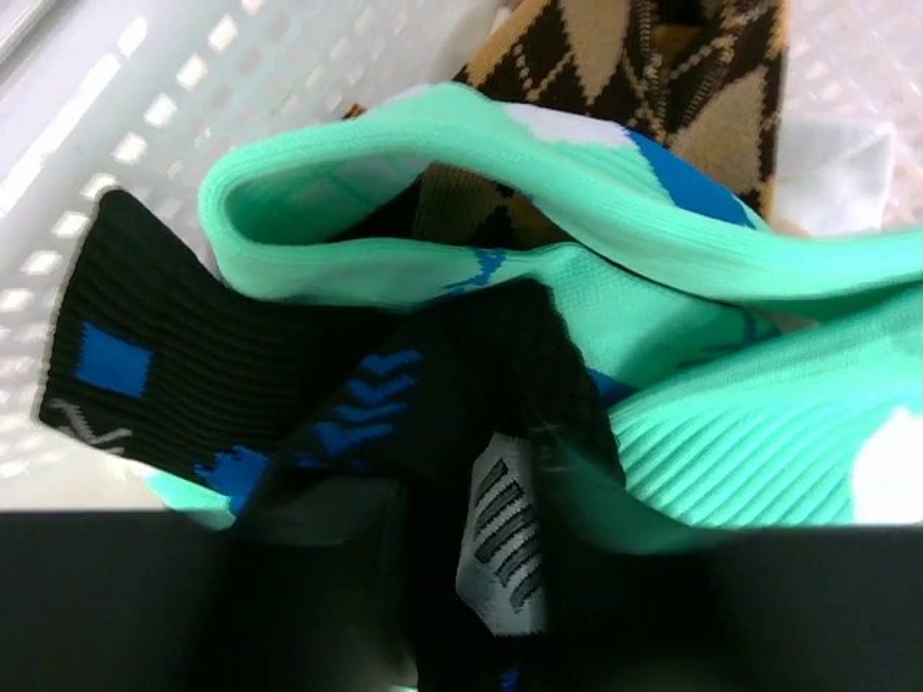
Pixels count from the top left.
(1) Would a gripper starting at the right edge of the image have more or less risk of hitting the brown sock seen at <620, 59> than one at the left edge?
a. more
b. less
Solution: a. more
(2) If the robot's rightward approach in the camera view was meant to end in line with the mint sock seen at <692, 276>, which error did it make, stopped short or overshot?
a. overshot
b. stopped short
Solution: b. stopped short
